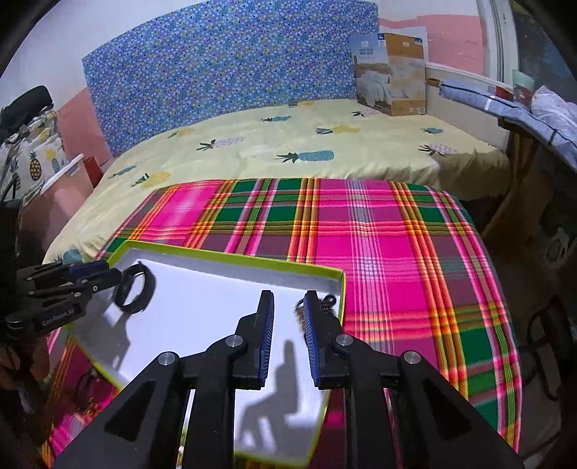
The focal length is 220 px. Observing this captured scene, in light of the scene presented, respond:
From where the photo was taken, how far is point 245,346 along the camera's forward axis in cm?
7.5

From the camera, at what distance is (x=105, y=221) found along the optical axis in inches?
18.98

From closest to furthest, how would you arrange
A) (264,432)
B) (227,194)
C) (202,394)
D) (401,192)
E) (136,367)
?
(202,394) → (264,432) → (136,367) → (401,192) → (227,194)

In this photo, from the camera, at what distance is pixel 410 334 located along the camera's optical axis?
15.5 cm

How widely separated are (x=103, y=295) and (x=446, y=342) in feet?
1.234

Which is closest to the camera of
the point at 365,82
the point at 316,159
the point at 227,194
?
the point at 227,194

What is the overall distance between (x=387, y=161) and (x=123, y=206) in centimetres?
77.8

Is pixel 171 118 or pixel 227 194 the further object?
pixel 171 118

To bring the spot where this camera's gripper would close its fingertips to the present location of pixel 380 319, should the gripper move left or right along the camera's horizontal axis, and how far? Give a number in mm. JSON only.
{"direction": "right", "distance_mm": 80}

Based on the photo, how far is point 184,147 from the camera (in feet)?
2.824

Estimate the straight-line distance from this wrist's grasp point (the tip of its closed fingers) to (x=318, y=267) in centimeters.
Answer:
5.8

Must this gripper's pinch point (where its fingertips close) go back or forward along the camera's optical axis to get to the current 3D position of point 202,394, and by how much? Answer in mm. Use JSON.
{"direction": "back", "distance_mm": 78}

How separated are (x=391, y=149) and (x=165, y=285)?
2.322 ft

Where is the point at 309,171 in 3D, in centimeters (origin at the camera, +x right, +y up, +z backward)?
(5.6, 17.7, -53.1)

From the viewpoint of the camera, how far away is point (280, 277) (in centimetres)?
19.8

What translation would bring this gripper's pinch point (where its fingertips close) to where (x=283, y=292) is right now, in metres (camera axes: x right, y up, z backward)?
(-0.004, -0.009, -0.072)

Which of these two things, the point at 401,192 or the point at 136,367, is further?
the point at 401,192

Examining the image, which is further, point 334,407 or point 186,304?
point 186,304

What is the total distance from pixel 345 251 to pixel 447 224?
153 mm

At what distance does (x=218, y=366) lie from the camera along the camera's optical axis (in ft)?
0.208

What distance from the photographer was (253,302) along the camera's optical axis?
0.647ft

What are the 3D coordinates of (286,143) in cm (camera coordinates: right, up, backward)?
(-0.1, 34.3, -71.9)

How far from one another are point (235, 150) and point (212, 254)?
621 mm

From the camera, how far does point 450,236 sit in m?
0.223

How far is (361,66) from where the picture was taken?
0.992 m

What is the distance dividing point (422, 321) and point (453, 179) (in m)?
0.623

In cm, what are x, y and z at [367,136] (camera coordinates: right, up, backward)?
(29.8, 39.4, -72.0)
